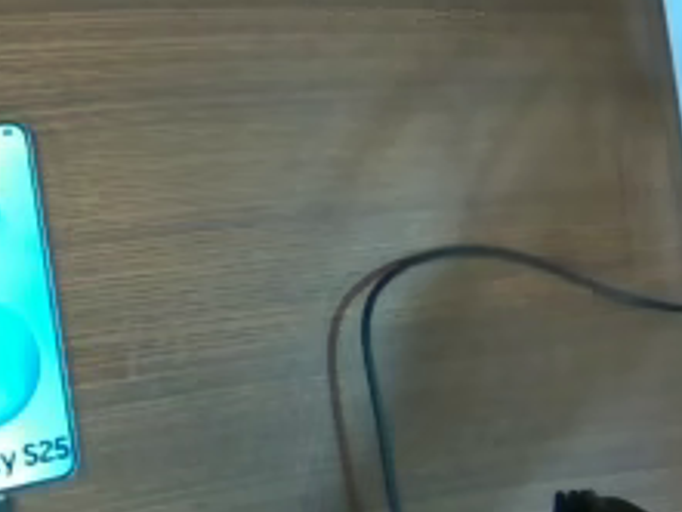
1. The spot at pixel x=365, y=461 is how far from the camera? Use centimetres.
48.0 centimeters
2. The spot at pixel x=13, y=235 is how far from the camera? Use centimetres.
38.6 centimeters
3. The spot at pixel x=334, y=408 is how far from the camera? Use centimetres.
47.2 centimeters
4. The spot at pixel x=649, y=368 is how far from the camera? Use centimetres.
57.7 centimeters
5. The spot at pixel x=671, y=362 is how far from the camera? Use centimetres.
58.6 centimeters
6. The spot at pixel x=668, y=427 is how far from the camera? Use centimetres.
58.1 centimeters
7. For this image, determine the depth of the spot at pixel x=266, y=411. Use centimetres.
45.4 centimeters
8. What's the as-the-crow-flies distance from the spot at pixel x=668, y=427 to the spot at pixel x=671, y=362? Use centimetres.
3.4 centimeters
